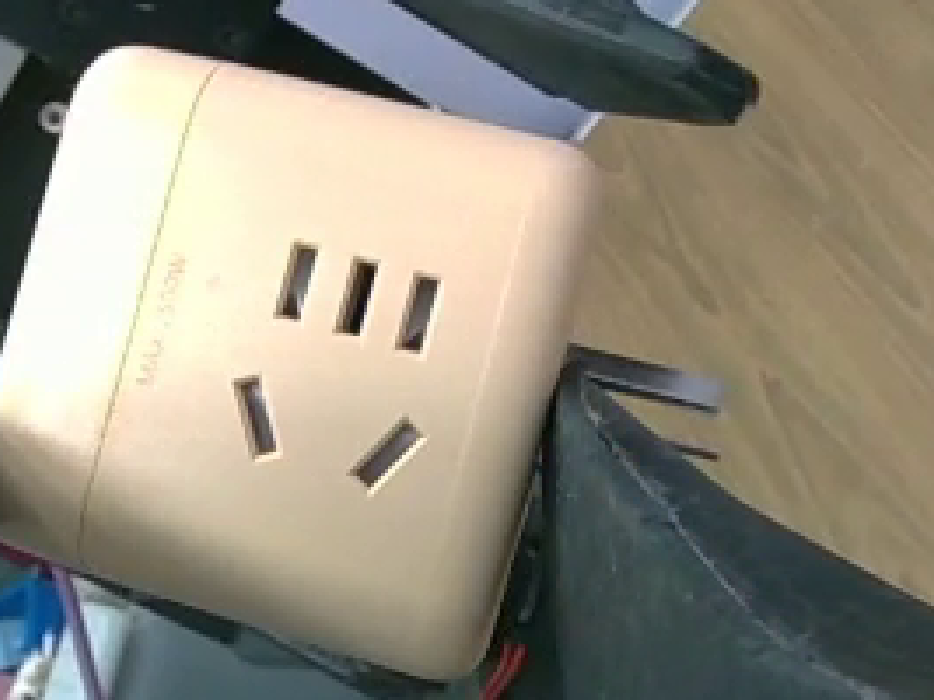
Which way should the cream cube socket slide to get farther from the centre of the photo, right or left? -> Left
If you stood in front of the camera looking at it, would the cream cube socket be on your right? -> Yes
